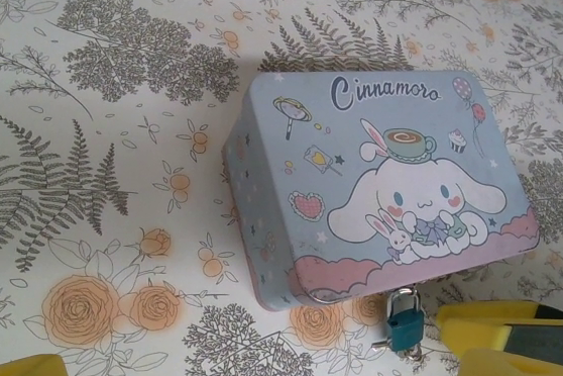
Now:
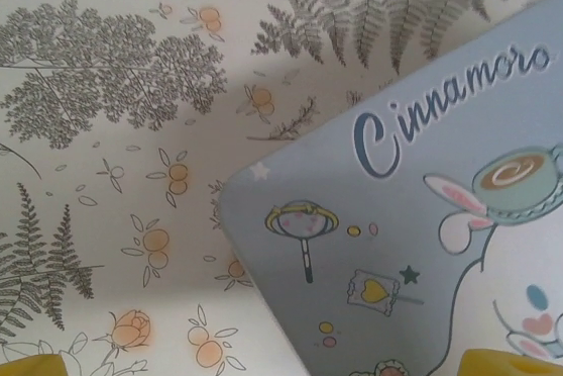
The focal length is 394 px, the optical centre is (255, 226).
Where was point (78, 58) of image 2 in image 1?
[130, 40]
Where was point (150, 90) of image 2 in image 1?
[184, 77]
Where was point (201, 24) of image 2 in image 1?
[224, 41]
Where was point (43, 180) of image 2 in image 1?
[95, 121]
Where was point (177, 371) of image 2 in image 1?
[188, 277]
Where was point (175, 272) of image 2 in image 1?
[192, 206]
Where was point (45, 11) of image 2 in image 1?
[107, 0]
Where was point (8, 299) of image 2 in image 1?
[56, 205]
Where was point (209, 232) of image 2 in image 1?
[219, 184]
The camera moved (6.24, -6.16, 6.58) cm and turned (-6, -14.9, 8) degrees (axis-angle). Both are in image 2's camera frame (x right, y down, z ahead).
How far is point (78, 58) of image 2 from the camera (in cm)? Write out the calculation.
Match in image 1: (130, 40)
Lens distortion: small
With the camera's turn undone = (130, 40) rotated by (6, 14.9, -8) degrees = (205, 12)
Disparity in x = 205 − 78 = 127 px
Pixels from centre = 205 − 255 = -50 px
Depth = (focal length × move right − pixels from centre × move ahead) ÷ disparity = (394 × 6.24 − (-50) × 6.58) ÷ 127 = (2458.56 − (-329)) ÷ 127 = 2787.56 ÷ 127 = 21.9 cm
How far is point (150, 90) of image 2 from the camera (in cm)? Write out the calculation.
Match in image 1: (184, 77)
Lens distortion: small
With the camera's turn undone = (184, 77) rotated by (6, 14.9, -8) degrees = (263, 36)
Disparity in x = 263 − 150 = 113 px
Pixels from centre = 263 − 255 = 8 px
Depth = (focal length × move right − pixels from centre × move ahead) ÷ disparity = (394 × 6.24 − 8 × 6.58) ÷ 113 = (2458.56 − 52.64) ÷ 113 = 2405.92 ÷ 113 = 21.3 cm
